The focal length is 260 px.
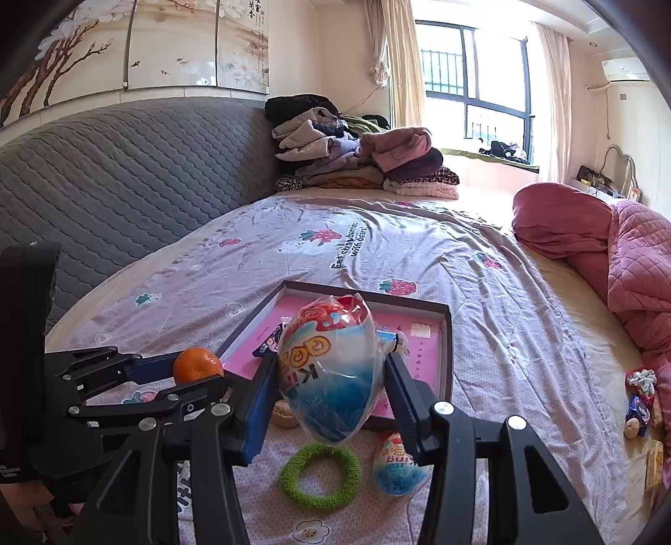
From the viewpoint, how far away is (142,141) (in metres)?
0.577

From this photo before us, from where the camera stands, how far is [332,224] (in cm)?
75.1

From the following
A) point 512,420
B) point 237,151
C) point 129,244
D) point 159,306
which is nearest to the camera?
point 512,420

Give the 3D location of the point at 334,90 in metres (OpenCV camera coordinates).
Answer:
(0.011, -2.146, 2.099)

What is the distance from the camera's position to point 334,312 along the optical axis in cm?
10.8

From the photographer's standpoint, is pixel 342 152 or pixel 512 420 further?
pixel 342 152

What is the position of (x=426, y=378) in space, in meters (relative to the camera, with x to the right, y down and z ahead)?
(0.121, 0.110, 0.305)

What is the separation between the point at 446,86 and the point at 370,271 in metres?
3.333

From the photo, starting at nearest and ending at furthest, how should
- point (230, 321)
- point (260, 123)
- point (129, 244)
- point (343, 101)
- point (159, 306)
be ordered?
point (230, 321) → point (159, 306) → point (129, 244) → point (260, 123) → point (343, 101)

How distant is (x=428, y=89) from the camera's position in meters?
2.297

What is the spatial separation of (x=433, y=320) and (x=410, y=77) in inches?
101.12

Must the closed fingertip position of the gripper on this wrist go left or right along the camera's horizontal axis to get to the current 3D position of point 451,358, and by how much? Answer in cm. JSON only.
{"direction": "right", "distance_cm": 14.9}

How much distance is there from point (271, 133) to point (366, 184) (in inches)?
25.48

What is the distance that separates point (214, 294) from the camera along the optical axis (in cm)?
48.5

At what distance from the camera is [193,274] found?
554 mm

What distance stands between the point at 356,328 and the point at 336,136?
1.460 metres

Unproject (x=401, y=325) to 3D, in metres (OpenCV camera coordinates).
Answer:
(0.108, 0.052, 0.396)

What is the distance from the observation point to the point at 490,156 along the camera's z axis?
82.03 inches

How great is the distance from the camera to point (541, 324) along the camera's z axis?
36.3 cm

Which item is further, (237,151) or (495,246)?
(237,151)

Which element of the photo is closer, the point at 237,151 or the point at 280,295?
the point at 280,295

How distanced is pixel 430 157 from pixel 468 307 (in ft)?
3.065

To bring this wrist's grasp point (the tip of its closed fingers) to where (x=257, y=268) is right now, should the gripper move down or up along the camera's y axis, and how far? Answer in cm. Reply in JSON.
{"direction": "up", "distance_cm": 9.2}

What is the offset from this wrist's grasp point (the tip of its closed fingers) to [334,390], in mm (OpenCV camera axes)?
(0, -2, -41)

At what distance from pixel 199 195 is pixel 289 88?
5.140 ft

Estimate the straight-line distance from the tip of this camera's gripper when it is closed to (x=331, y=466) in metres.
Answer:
0.160

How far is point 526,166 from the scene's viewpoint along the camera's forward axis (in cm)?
194.0
